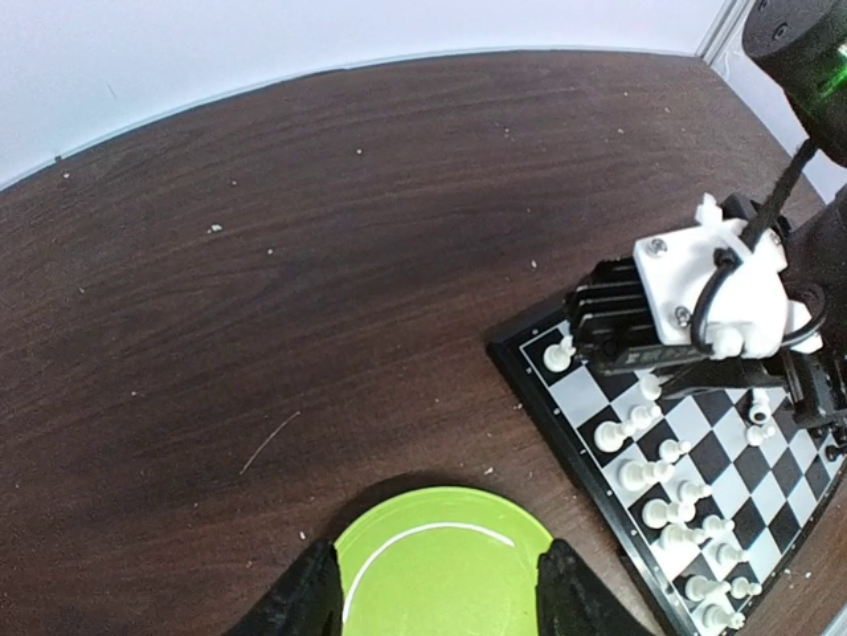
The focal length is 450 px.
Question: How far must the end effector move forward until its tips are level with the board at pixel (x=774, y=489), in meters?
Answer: About 0.129m.

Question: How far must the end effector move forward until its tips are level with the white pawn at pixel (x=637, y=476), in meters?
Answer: About 0.133m.

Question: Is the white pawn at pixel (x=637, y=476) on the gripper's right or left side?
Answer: From what I can see, right.

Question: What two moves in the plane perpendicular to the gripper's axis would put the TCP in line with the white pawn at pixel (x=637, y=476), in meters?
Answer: It's 0.127m to the right and 0.104m down.

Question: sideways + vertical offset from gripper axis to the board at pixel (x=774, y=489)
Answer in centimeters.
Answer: Move the gripper 26.2cm to the right and 13.5cm down.

